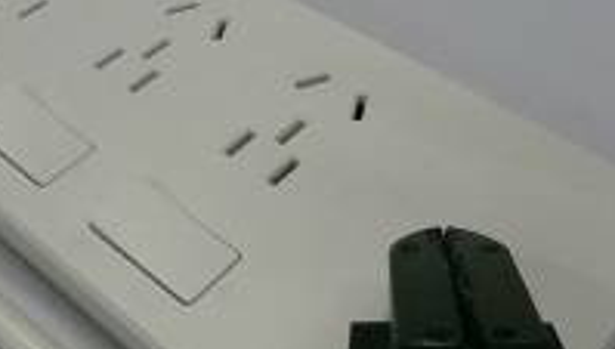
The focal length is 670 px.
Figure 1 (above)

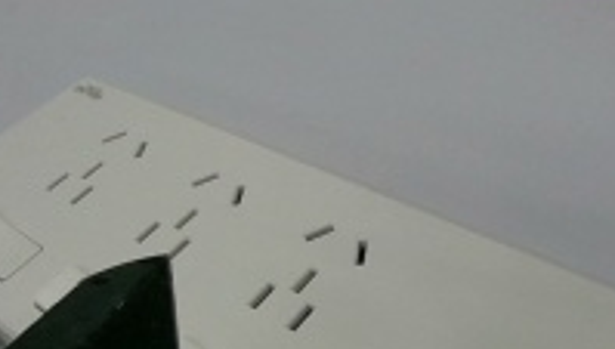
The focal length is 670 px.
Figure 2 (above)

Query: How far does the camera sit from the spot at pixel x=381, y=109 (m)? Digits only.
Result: 0.248
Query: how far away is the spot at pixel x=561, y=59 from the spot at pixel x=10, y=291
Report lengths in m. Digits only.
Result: 0.199
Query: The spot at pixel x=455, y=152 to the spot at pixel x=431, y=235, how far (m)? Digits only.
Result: 0.064
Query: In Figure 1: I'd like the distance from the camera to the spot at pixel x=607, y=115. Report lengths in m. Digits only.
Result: 0.171
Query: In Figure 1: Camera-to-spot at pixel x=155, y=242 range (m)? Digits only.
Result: 0.128
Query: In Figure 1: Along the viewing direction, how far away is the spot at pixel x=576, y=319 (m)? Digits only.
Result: 0.108
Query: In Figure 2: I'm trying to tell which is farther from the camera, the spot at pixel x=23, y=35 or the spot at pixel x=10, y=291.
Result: spot at pixel x=23, y=35
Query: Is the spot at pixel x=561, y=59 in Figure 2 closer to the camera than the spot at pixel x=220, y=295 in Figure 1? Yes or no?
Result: No.
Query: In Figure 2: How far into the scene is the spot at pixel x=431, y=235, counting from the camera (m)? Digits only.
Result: 0.166
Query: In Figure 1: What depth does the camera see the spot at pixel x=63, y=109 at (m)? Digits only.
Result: 0.155
